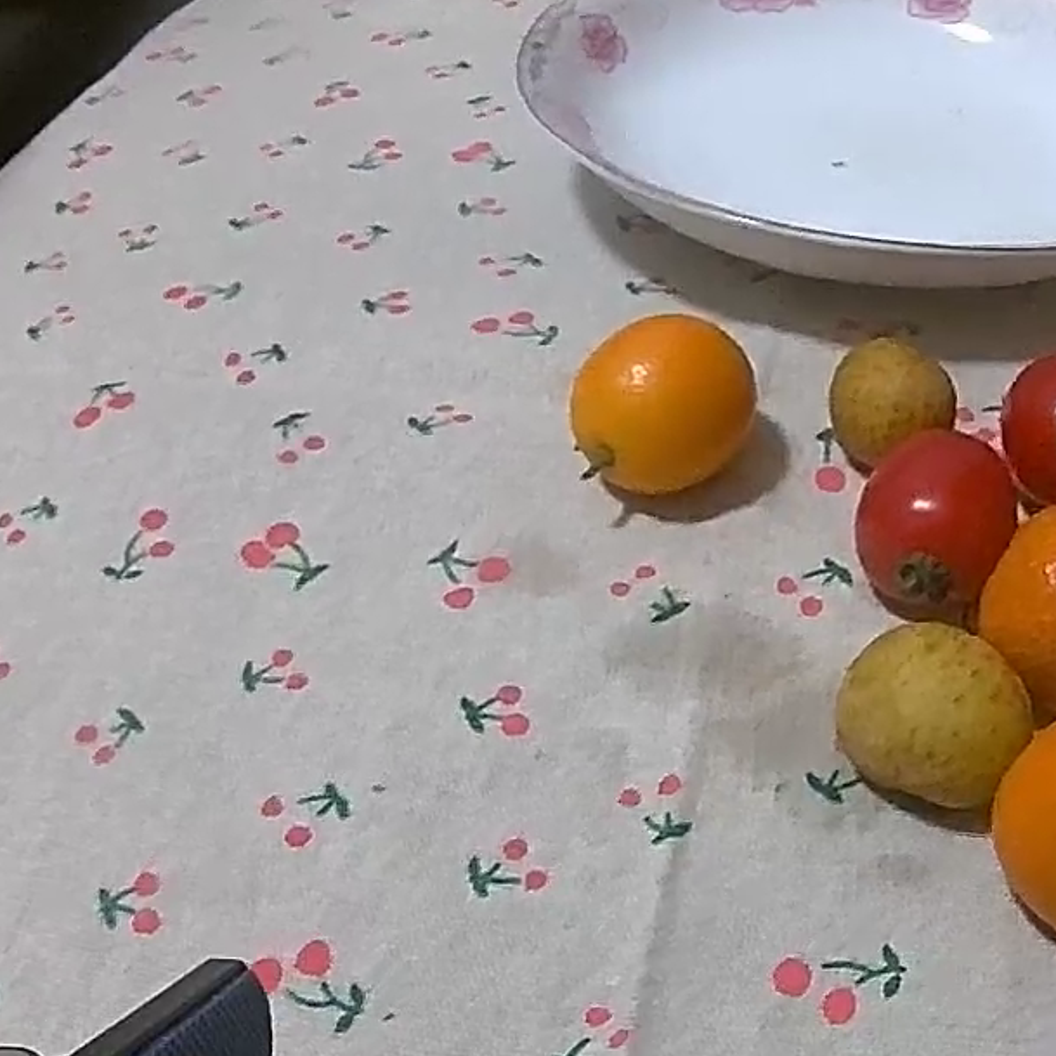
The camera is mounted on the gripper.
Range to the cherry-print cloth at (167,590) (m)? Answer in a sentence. Along the camera's viewing axis, the cherry-print cloth at (167,590) is 0.231m out.
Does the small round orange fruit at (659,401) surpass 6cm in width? no
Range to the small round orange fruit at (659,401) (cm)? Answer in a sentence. Relative to the camera, the small round orange fruit at (659,401) sits at a depth of 22.9cm.
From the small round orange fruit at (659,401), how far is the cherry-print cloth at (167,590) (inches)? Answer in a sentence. The cherry-print cloth at (167,590) lies at a distance from the small round orange fruit at (659,401) of about 3.9in.
